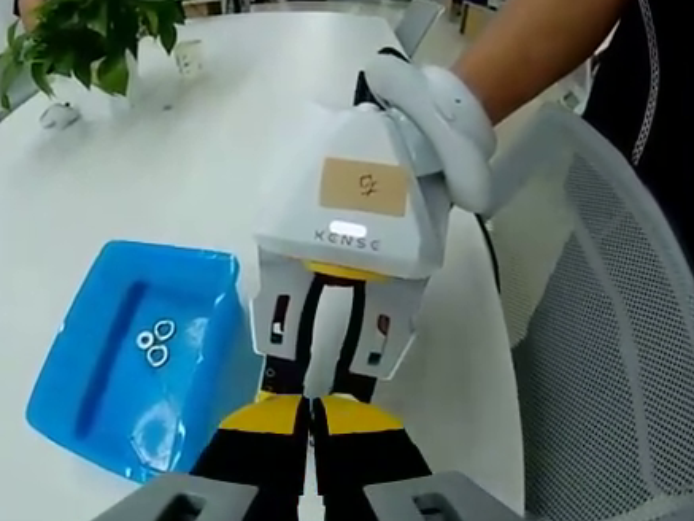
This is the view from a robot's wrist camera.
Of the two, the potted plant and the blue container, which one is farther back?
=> The potted plant.
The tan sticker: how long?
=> About 1.0 inches.
